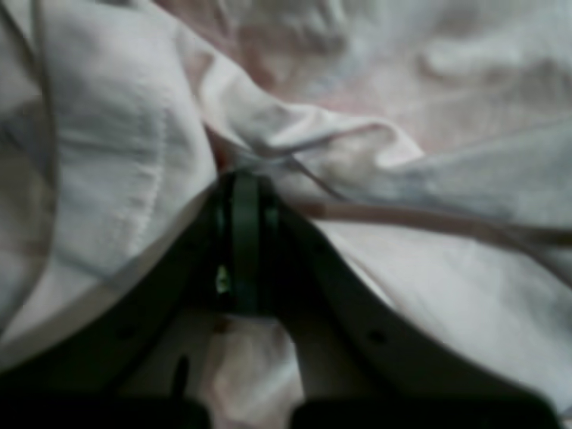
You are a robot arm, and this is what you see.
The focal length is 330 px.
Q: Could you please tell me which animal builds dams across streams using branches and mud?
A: The beaver
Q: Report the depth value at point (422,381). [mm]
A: 50 millimetres
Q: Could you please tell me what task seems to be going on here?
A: Handling crumpled fabric
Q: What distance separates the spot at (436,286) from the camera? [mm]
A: 132 millimetres
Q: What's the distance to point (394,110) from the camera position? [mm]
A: 124 millimetres
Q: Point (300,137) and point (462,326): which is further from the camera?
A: point (462,326)
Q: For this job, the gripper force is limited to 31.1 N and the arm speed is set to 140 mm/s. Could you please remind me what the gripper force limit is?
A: 31.1 N
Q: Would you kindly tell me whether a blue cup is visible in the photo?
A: No, there isn't one
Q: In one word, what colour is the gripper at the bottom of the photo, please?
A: Black
